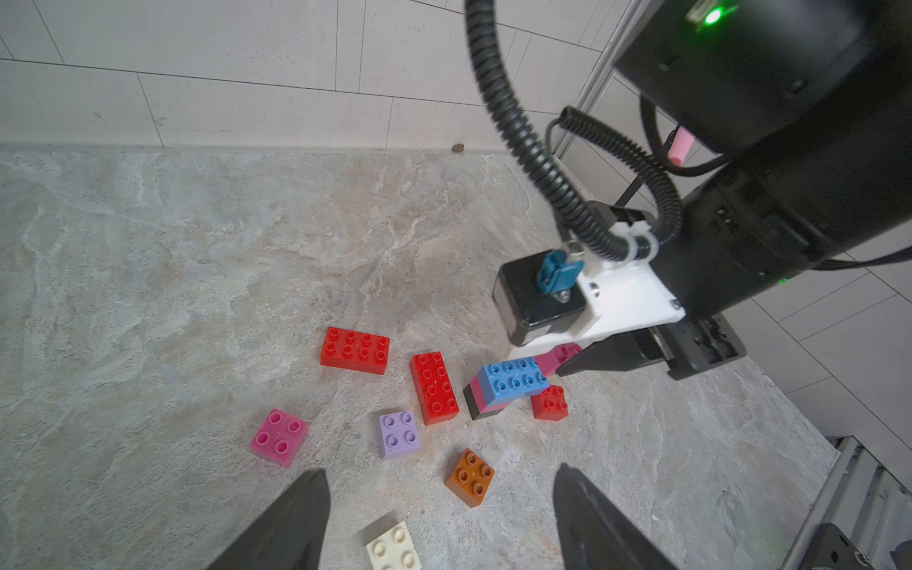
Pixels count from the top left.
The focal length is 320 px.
Suppose the pink brick at pixel <280, 436> stays put and the blue brick at pixel <511, 381> gets nudged toward it. Seen from the camera, does the blue brick at pixel <511, 381> slide left or right?
left

Which way does the orange-brown brick at pixel <470, 479> slide in the picture if it's pulled toward the pink brick at pixel <280, 436>, right or left?
left

